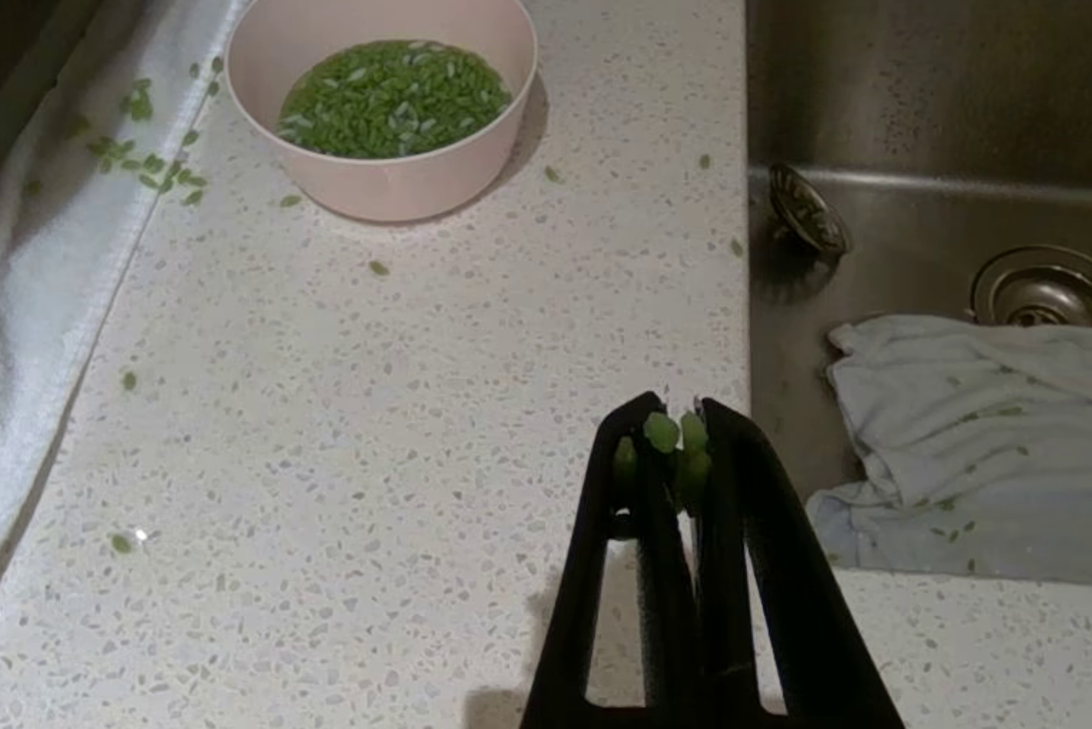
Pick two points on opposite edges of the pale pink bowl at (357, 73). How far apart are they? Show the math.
Physical size ~ 12.3 cm
Edge pixels: (233, 32), (518, 127)
Size in pixels = sqrt((518 - 233)**2 + (127 - 32)**2) = 300 px
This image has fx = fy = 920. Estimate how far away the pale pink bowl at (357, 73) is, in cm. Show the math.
Distance from the camera = focal length * physical size / size in pixels = 920 * 12.3 / 300 = 37.7 cm
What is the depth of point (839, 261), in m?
0.660
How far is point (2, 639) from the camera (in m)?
0.313
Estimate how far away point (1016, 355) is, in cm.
60.0
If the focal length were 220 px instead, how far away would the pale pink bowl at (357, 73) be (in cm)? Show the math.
Distance from the camera = focal length * physical size / size in pixels = 220 * 12.3 / 300 = 9.0 cm
